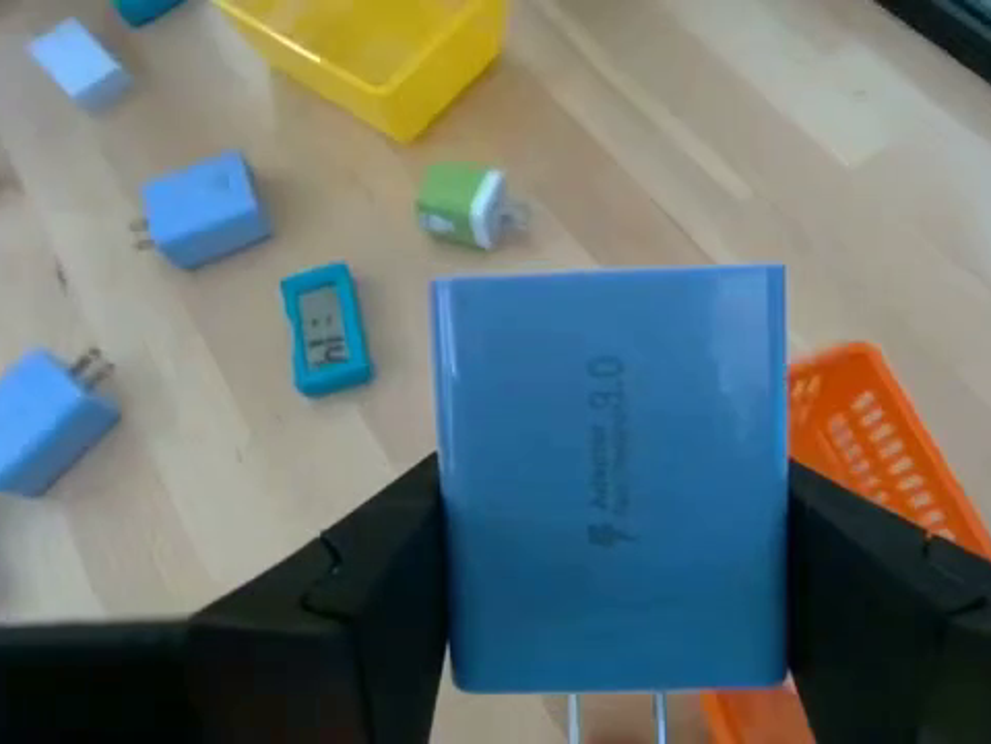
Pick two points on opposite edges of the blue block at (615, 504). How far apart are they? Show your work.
Real span ≈ 5.3 cm
Opposite edges: (607, 269), (623, 690)
Span in pixels = √((623 - 607)² + (690 - 269)²) = 421 px
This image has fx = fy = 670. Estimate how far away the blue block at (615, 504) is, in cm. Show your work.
Depth = focal length · real span / span in pixels = 670 · 5.3 / 421 = 8.4 cm
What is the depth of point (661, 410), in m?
0.08
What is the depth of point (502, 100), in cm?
39.3
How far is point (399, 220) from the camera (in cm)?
36.5
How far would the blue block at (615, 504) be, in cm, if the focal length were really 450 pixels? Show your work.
Depth = focal length · real span / span in pixels = 450 · 5.3 / 421 = 5.7 cm
